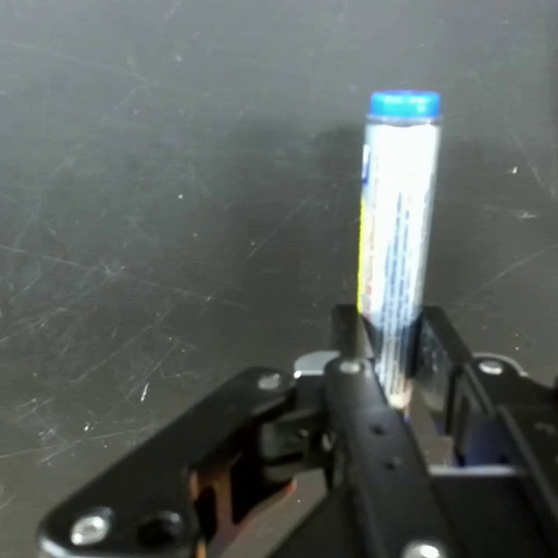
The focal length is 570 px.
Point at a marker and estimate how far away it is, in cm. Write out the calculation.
Position in the image: (404, 111)
Edges: (359, 244), (427, 251)
Apparent size = sqrt((427 - 359)**2 + (251 - 244)**2) = 68 px
Physical size ~ 1.8 cm
Distance = focal length * physical size / apparent size = 570 * 1.8 / 68 = 15.1 cm
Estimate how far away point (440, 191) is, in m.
0.190
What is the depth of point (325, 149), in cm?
18.4
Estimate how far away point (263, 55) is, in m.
0.173
